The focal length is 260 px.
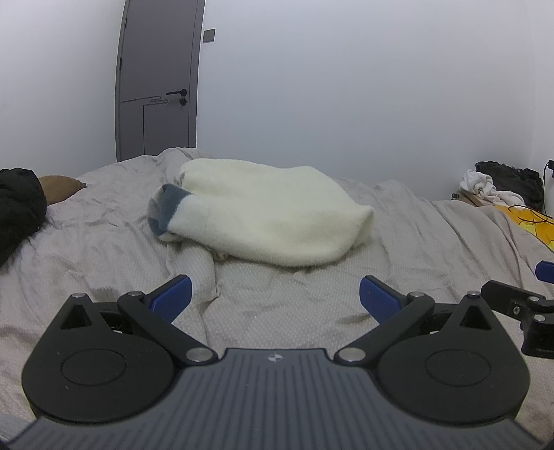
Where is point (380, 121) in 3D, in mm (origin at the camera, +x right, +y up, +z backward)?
(535, 480, -1152)

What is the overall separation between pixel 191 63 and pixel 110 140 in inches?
39.95

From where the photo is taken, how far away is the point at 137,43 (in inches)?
57.90

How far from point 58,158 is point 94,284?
1.779 metres

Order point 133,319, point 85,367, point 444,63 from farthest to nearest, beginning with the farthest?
point 444,63 > point 133,319 > point 85,367

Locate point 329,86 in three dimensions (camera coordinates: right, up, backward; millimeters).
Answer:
(281, 666, -1175)

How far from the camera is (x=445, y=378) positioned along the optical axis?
0.042 metres

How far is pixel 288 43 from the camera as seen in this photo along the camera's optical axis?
1.157m

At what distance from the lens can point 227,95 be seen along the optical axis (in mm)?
1388

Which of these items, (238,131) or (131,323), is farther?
(238,131)

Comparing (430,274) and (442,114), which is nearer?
(430,274)

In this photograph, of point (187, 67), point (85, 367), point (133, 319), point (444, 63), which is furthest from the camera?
point (187, 67)

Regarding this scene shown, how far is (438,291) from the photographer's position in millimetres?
330

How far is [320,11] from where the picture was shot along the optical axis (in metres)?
1.031

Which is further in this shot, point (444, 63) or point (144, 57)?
point (144, 57)

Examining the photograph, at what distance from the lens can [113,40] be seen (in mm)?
1454

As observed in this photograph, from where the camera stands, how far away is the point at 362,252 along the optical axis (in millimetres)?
452

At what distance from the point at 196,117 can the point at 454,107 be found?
153.3 centimetres

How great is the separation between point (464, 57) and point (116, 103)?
2.517 metres

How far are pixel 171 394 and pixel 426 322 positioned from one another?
0.285ft

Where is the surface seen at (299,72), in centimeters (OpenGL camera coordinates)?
(13.2, 76.1, -120.2)

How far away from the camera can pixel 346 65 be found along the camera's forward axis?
1108 millimetres

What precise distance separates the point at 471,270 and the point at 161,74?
6.513 ft
